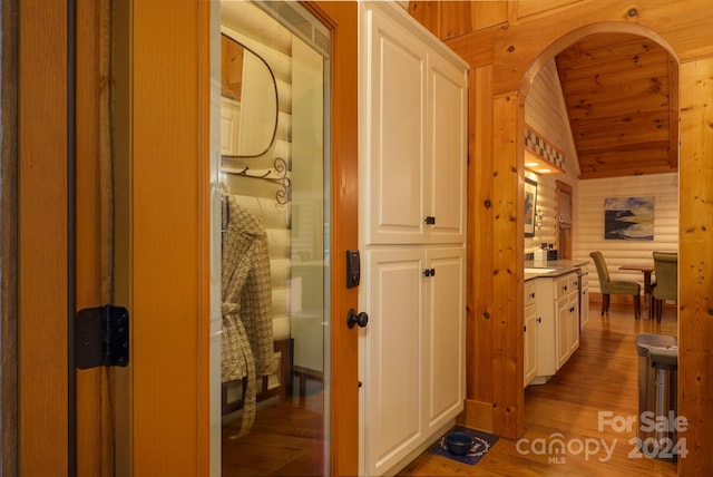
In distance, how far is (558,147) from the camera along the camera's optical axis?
6.13m

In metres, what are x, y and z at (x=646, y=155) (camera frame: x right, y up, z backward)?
(4.96, 1.42, -7.15)

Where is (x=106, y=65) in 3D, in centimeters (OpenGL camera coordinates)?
(-45, 31, -75)

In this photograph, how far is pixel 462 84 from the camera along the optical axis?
260 cm

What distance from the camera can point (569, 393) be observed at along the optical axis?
129 inches

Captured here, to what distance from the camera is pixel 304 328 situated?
1.47 metres

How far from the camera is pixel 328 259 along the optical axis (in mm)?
1432

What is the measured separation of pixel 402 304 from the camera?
1998mm

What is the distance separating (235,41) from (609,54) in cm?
589

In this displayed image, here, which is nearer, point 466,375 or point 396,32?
point 396,32

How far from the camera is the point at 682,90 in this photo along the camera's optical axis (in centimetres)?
206

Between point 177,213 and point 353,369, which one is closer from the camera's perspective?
point 177,213

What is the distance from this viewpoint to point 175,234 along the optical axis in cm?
82

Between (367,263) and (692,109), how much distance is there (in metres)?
1.76

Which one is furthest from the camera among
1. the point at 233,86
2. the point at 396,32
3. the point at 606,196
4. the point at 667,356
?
the point at 606,196

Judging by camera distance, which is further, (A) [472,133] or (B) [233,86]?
(A) [472,133]

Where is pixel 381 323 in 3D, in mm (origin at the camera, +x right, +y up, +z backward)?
(110, -376, -1846)

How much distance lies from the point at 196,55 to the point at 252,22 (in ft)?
1.91

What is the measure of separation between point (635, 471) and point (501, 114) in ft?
6.89

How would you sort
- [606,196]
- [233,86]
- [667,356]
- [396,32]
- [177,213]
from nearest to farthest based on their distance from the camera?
[177,213], [233,86], [396,32], [667,356], [606,196]

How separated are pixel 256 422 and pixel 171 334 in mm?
753

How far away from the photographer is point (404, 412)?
6.68 feet

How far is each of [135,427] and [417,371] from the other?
158 centimetres
